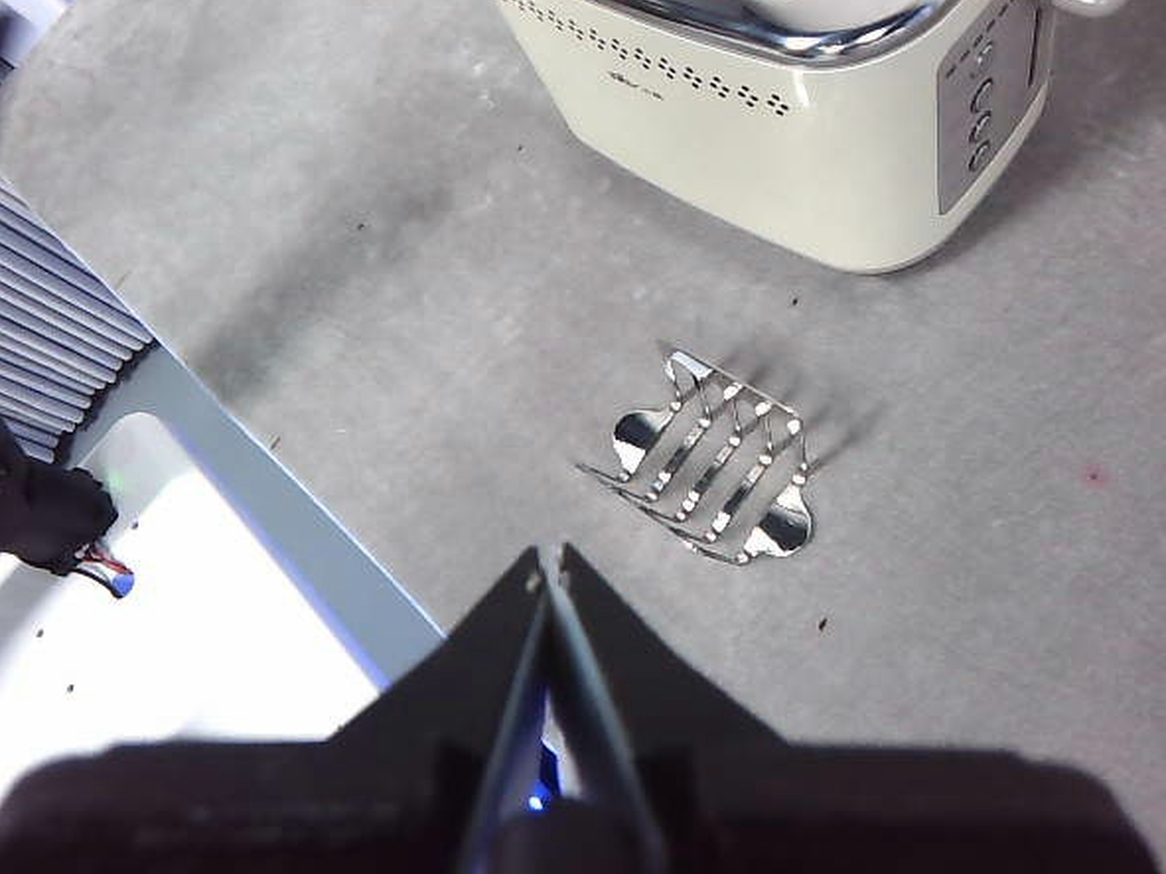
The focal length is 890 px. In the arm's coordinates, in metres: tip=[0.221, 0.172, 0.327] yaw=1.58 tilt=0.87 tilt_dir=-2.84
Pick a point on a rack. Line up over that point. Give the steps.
Rack: at (713, 462)
Where the gripper would land: (781, 763)
Gap right in the image ≈ -0.018 m
Gap up in the image ≈ 0.139 m
Image right, in the arm's axes = (cos(yaw), sin(yaw)) = (cos(1.58), sin(1.58)) = (-0.009, 1.000)
Image up, in the arm's axes = (-sin(yaw), cos(yaw)) = (-1.000, -0.009)
Move = gap right · image right + gap up · image up = -0.018 · (-0.009, 1.000) + 0.139 · (-1.000, -0.009) = (-0.139, -0.019) m
Goal = tip + move = (0.221, 0.172) + (-0.139, -0.019) = (0.082, 0.153) m
Length of the move = √((-0.139)² + (-0.019)²) = 0.140 m
Lined up already (within 0.02 m)? 0.140 ≥ 0.02, so no
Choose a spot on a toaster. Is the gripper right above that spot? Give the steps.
Toaster: at (792, 87)
Where the gripper would land: (781, 763)
Gap right in the image ≈ 0.043 m
Gap up in the image ≈ 0.214 m
Image right, in the arm's axes = (cos(yaw), sin(yaw)) = (cos(1.58), sin(1.58)) = (-0.009, 1.000)
Image up, in the arm's axes = (-sin(yaw), cos(yaw)) = (-1.000, -0.009)
Move = gap right · image right + gap up · image up = 0.043 · (-0.009, 1.000) + 0.214 · (-1.000, -0.009) = (-0.214, 0.041) m
Goal = tip + move = (0.221, 0.172) + (-0.214, 0.041) = (0.007, 0.213) m
Length of the move = √((-0.214)² + 0.041²) = 0.218 m
Lined up (within 0.02 m)? 0.218 ≥ 0.02, so no
